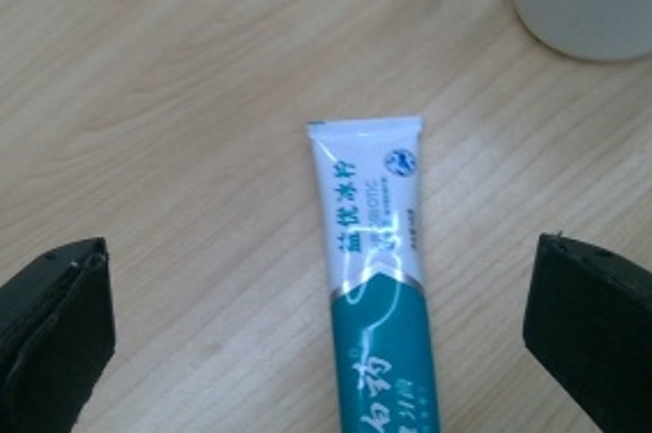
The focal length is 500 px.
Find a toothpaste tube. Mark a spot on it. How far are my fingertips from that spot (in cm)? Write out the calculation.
Where the fingertips would meet: at (310, 266), depth ≈ 11.4 cm
Toothpaste tube: at (367, 157), depth ≈ 19.9 cm
Forward = object depth − fingertip depth = 19.9 − 11.4 = 8.5 cm
Right of the fingertips ≈ 3.0 cm
Down from the fingertips ≈ -3.7 cm
Straight-line distance = √(forward² + right² + down²) = √(8.5² + 3.0² + (-3.7)²) = 9.7 cm
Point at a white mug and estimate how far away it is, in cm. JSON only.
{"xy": [607, 8], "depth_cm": 17.5}
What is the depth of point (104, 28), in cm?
26.1
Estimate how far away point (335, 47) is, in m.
0.229
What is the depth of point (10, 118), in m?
0.260
